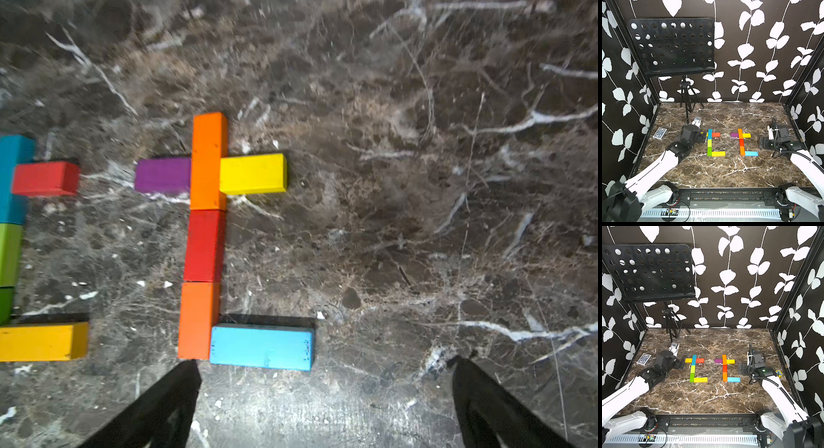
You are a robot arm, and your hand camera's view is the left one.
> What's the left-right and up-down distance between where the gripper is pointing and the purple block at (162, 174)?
left by 6.1 inches, then up by 1.0 inches
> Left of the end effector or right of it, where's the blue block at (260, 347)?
left
